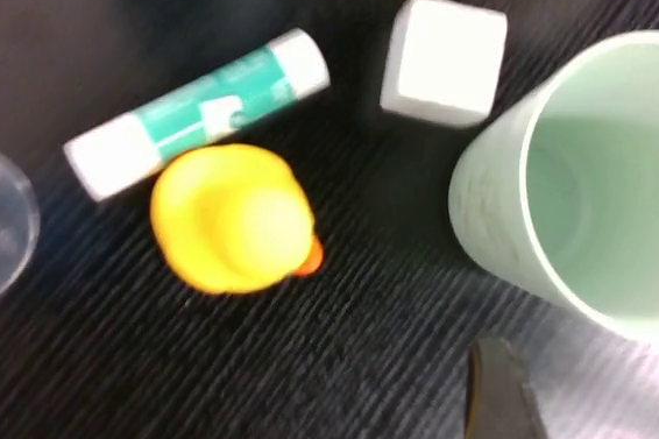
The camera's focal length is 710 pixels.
What's the span of the green-and-white tube along its longest direction, in cm? Answer in JSON.
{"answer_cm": 8.6}
With the gripper opened to 4 centimetres, will the green-and-white tube fit between the fingers? Answer in JSON.
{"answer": true}
Does the width of the white block exceed 2 centimetres? Answer in JSON.
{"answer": true}
